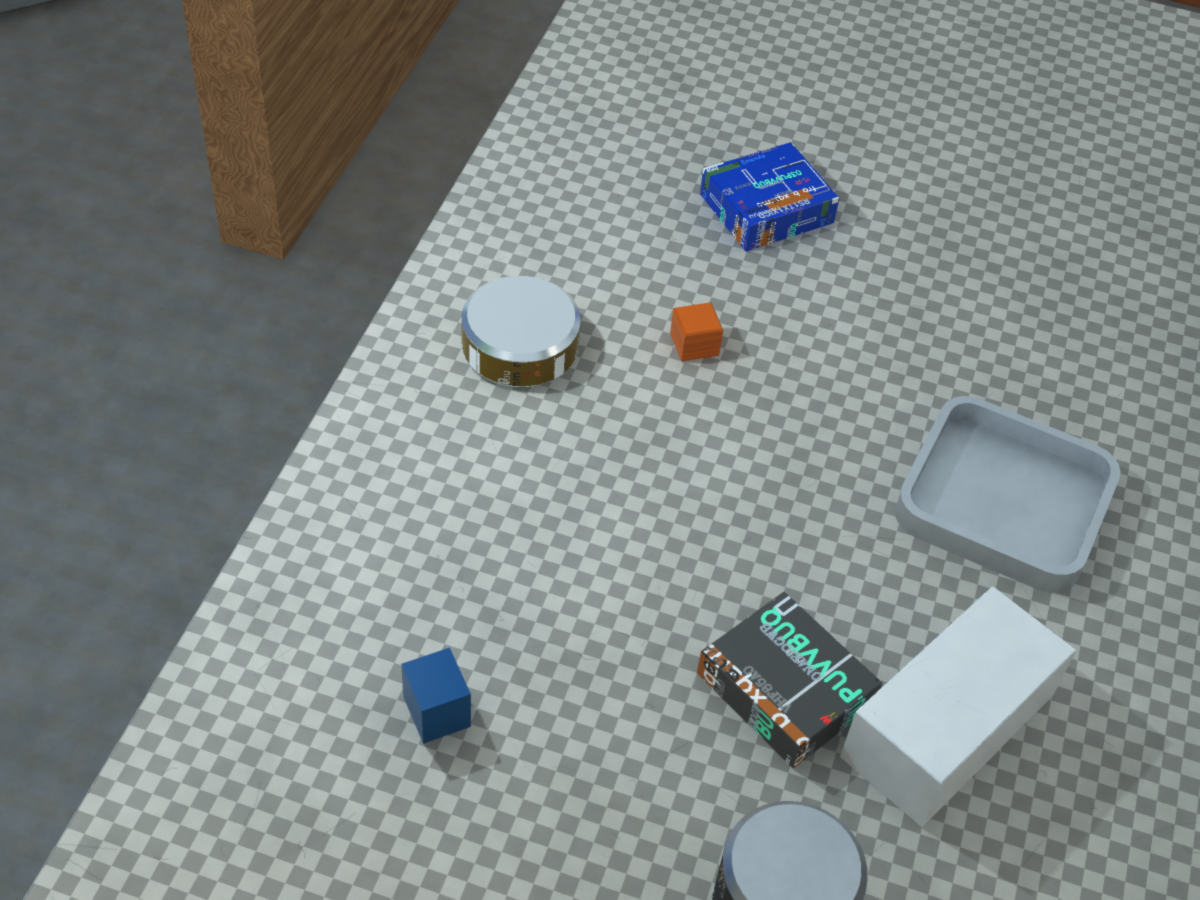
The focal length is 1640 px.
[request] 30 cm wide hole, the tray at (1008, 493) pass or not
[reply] yes
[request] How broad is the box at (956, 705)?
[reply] ~7.3 cm
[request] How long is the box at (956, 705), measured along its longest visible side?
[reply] ~14.3 cm
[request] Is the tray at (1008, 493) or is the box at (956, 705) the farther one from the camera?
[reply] the tray
